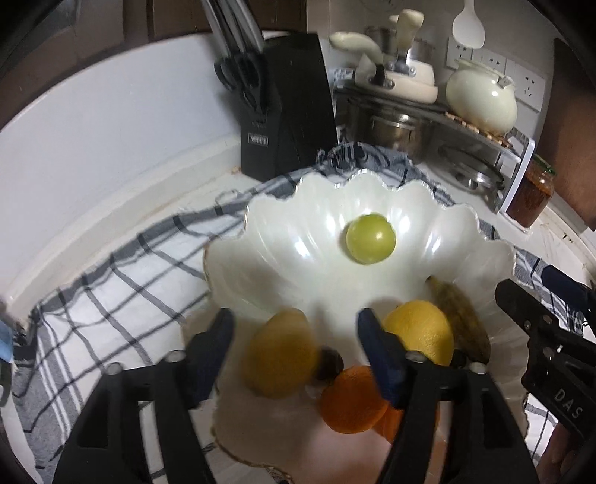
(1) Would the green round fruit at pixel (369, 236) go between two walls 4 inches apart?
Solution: yes
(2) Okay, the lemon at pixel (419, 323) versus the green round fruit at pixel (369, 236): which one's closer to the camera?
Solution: lemon
